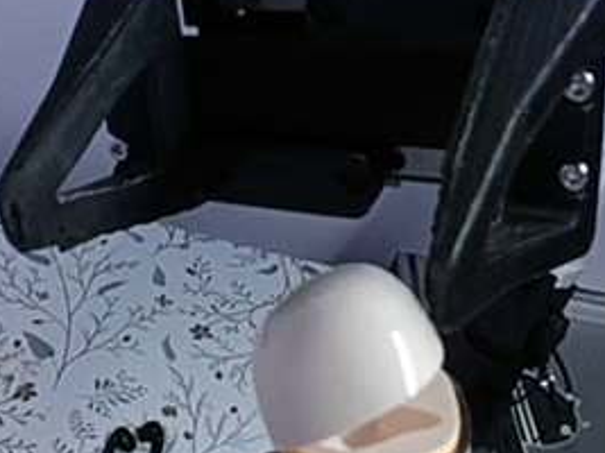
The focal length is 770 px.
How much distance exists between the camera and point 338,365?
0.263 ft

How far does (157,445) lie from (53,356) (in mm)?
107

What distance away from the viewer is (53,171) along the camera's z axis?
0.153m

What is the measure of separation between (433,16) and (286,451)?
0.114 m

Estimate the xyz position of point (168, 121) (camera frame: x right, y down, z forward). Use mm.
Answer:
(-35, -27, 196)

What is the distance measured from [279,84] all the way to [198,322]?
0.464 metres

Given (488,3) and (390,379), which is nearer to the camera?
(390,379)

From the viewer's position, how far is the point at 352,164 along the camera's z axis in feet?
0.637

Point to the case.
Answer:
(361,442)

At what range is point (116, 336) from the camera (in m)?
0.598

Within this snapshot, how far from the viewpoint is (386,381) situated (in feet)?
0.260

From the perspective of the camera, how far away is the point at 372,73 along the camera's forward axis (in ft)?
0.617

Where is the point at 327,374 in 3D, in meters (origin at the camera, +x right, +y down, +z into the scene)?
(0.002, 0.016, 0.080)

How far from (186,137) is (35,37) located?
1.888ft

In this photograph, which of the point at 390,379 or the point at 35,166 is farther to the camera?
the point at 35,166

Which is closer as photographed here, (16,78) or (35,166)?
(35,166)

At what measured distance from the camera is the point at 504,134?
123 millimetres

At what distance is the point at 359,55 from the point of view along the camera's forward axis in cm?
18.7
